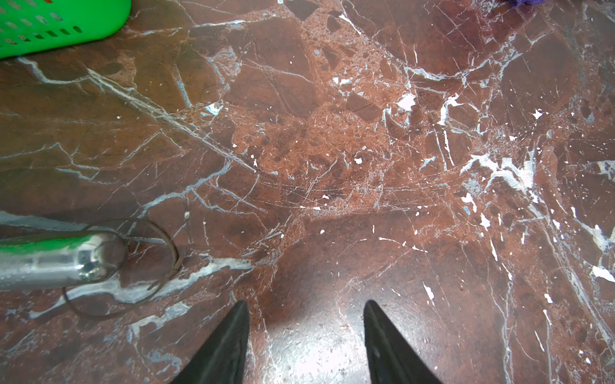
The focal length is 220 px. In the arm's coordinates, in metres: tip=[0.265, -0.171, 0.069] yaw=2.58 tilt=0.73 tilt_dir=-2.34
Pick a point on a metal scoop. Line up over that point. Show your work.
Metal scoop: pixel (50, 262)
Going straight down, the gripper lands at: (288, 290)
Offset right in the image ≈ -0.121 m
Offset up in the image ≈ 0.021 m
Image right, in the arm's axes = (cos(yaw), sin(yaw)) = (cos(2.58), sin(2.58)) = (-0.846, 0.533)
Image up, in the arm's axes = (-sin(yaw), cos(yaw)) = (-0.533, -0.846)
Move = offset right × image right + offset up × image up = -0.121 × (-0.846, 0.533) + 0.021 × (-0.533, -0.846) = (0.091, -0.082) m
Target = tip + move = (0.265, -0.171) + (0.091, -0.082) = (0.356, -0.253) m
Distance to move = √(0.091² + (-0.082)²) = 0.122 m
Lined up already (within 0.02 m)? 0.122 ≥ 0.02, so no
